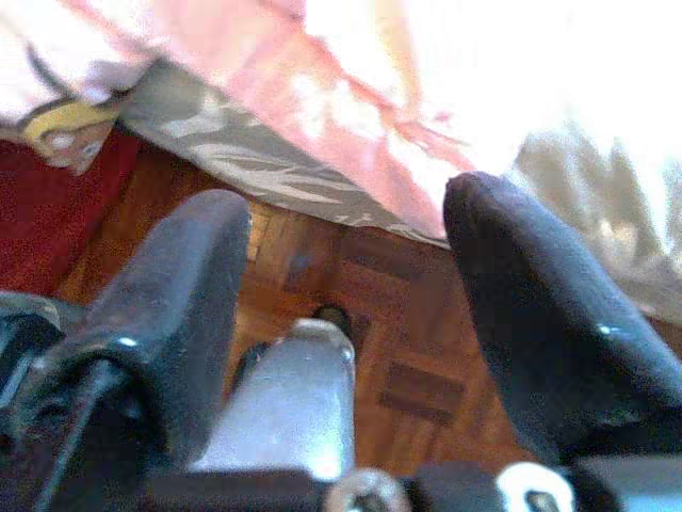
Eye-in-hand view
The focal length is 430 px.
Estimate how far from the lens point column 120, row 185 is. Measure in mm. 621 mm or so.
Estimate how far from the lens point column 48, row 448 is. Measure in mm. 52 mm or so.
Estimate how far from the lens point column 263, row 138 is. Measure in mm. 284 mm or so.
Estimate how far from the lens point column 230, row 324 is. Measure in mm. 84 mm or so.
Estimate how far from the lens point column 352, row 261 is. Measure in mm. 661 mm or so.
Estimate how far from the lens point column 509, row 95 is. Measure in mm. 200 mm or so.
